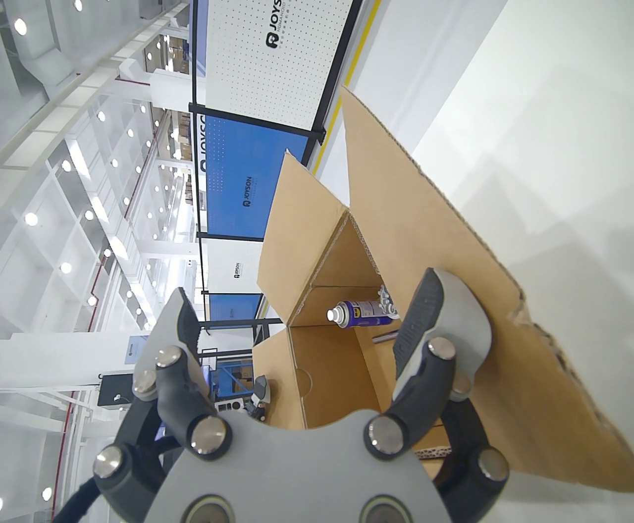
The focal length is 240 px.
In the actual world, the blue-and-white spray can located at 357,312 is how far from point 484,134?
11.3 inches
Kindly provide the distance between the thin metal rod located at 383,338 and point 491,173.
11.8 inches
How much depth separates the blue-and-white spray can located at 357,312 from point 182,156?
226.4 inches
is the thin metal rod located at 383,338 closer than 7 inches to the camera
nope
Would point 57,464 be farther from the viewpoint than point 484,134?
yep
